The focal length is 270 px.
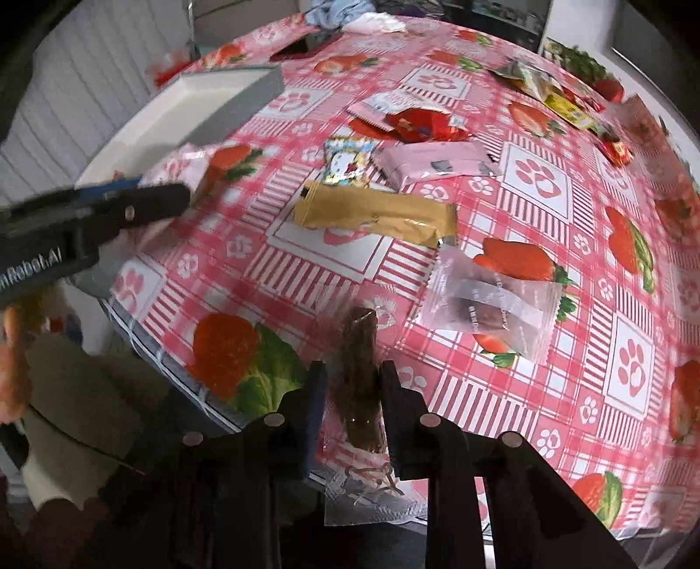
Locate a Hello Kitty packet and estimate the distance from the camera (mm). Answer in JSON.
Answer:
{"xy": [348, 164], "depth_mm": 167}

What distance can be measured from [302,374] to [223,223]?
0.392 ft

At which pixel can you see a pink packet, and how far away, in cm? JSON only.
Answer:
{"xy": [431, 164], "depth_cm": 16.2}

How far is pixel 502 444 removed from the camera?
62 mm

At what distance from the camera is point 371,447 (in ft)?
0.369

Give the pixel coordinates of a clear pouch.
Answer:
(485, 302)

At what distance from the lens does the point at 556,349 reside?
129 mm

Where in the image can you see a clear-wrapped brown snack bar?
(359, 385)

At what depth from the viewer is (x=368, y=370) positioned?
0.122 metres

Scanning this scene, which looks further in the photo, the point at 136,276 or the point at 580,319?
the point at 136,276

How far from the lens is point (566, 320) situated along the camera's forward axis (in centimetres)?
13.4

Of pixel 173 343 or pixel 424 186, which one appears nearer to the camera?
pixel 173 343

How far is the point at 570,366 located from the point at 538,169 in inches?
6.65

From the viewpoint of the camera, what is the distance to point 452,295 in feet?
0.426

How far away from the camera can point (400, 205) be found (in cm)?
14.9

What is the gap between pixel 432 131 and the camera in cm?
15.6

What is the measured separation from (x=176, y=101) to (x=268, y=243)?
35.0 centimetres

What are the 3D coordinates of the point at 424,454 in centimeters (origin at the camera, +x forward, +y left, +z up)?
(6.5, -2.0, -4.4)

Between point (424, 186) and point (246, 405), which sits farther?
point (424, 186)

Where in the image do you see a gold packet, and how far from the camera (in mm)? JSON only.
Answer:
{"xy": [376, 214], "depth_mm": 146}

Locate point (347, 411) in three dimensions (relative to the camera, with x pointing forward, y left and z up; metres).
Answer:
(0.117, 0.003, -0.052)

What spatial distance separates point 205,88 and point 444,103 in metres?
0.323
